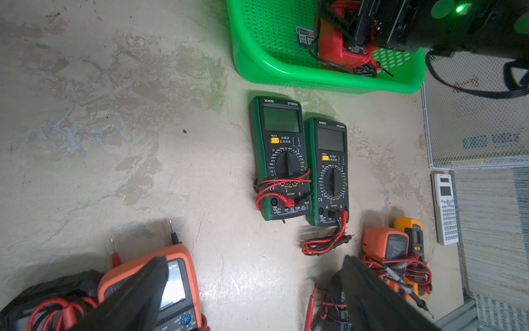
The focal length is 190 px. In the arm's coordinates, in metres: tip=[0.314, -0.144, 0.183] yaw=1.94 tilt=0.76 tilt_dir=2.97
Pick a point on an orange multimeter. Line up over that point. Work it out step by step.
Orange multimeter: at (179, 315)
Spot straight below the gripper: (202, 222)
Gap right in the image ≈ -0.025 m
Gap up in the image ≈ -0.075 m
Image right, in the arm's axes = (cos(yaw), sin(yaw)) = (cos(1.94), sin(1.94)) = (-0.361, 0.933)
Image up, in the arm's axes = (-sin(yaw), cos(yaw)) = (-0.933, -0.361)
Move = gap right × image right + gap up × image up = -0.025 × (-0.361, 0.933) + (-0.075) × (-0.933, -0.361) = (0.079, 0.004) m
Target = tip + move = (0.314, -0.144) + (0.079, 0.004) = (0.393, -0.140) m
Distance to move = √(0.079² + 0.004²) = 0.079 m
Lined up to begin with (within 0.02 m)? 0.079 ≥ 0.02, so no
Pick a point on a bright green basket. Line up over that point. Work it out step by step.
Bright green basket: at (270, 60)
Spot straight below the gripper: (202, 222)
Gap right in the image ≈ 0.047 m
Gap up in the image ≈ 0.165 m
Image right, in the arm's axes = (cos(yaw), sin(yaw)) = (cos(1.94), sin(1.94)) = (-0.361, 0.933)
Image up, in the arm's axes = (-sin(yaw), cos(yaw)) = (-0.933, -0.361)
Move = gap right × image right + gap up × image up = 0.047 × (-0.361, 0.933) + 0.165 × (-0.933, -0.361) = (-0.171, -0.016) m
Target = tip + move = (0.314, -0.144) + (-0.171, -0.016) = (0.143, -0.160) m
Distance to move = √((-0.171)² + (-0.016)²) = 0.172 m
Lined up to begin with (within 0.02 m)? 0.172 ≥ 0.02, so no
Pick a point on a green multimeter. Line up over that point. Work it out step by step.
Green multimeter: at (326, 132)
Spot straight below the gripper: (202, 222)
Gap right in the image ≈ 0.194 m
Gap up in the image ≈ 0.129 m
Image right, in the arm's axes = (cos(yaw), sin(yaw)) = (cos(1.94), sin(1.94)) = (-0.361, 0.933)
Image up, in the arm's axes = (-sin(yaw), cos(yaw)) = (-0.933, -0.361)
Move = gap right × image right + gap up × image up = 0.194 × (-0.361, 0.933) + 0.129 × (-0.933, -0.361) = (-0.190, 0.134) m
Target = tip + move = (0.314, -0.144) + (-0.190, 0.134) = (0.124, -0.010) m
Distance to move = √((-0.190)² + 0.134²) = 0.232 m
Lined up to begin with (within 0.02 m)? 0.232 ≥ 0.02, so no
